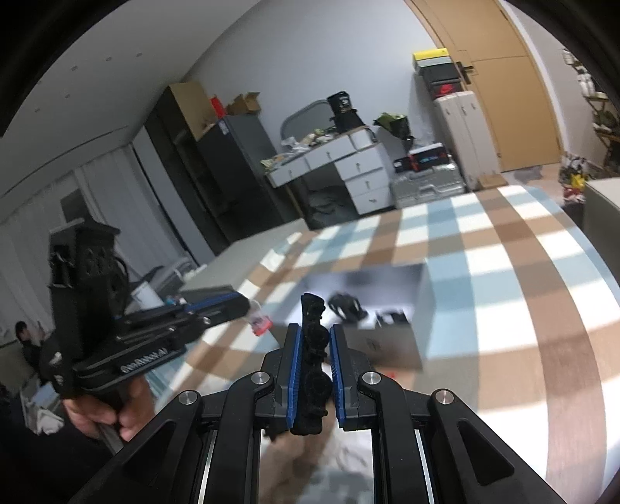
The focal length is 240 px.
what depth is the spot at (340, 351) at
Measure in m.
0.10

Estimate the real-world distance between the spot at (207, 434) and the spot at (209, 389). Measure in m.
0.31

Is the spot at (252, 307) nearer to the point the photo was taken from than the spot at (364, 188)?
yes

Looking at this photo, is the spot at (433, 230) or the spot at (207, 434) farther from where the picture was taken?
spot at (433, 230)

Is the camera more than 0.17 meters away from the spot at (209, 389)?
yes

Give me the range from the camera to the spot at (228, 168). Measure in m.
2.03

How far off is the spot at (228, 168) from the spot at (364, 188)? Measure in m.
1.30

